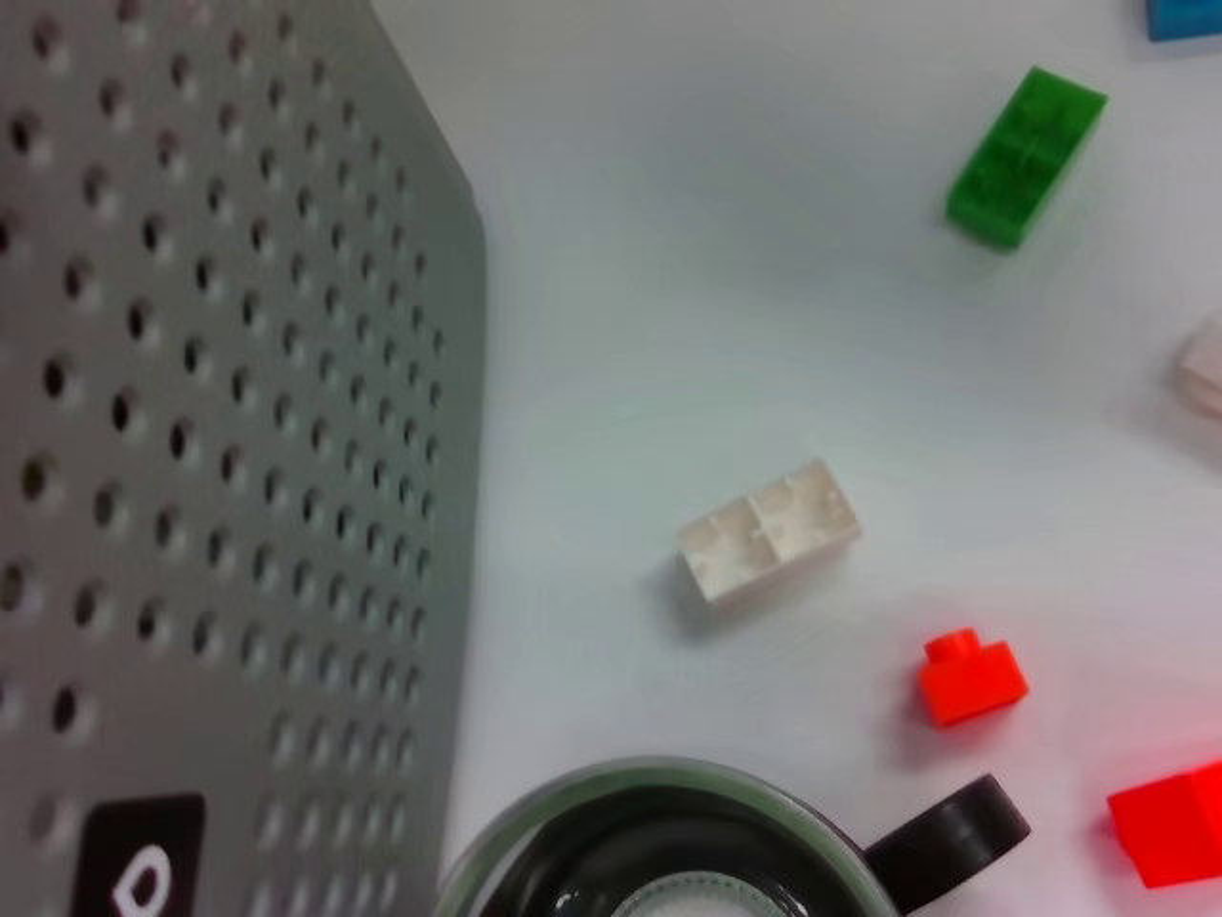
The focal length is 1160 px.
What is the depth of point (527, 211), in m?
0.256
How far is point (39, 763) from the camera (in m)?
0.110
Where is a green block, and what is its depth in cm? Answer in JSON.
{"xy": [1020, 163], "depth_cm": 22.4}
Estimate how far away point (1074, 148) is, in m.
0.222
